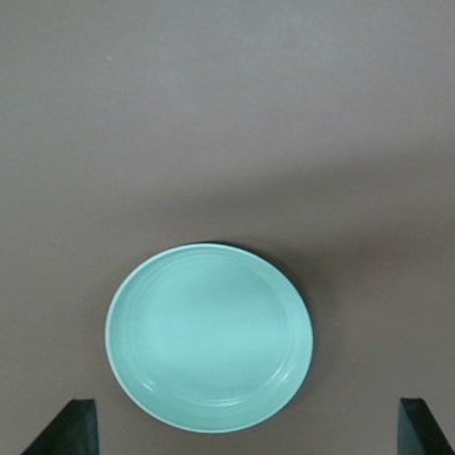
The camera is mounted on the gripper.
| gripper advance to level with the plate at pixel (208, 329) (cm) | 33.7 |
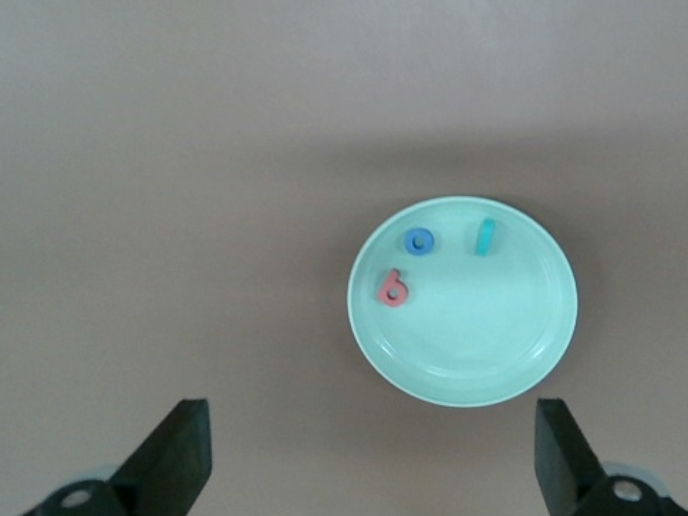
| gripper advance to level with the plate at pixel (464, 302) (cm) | 32.9 |
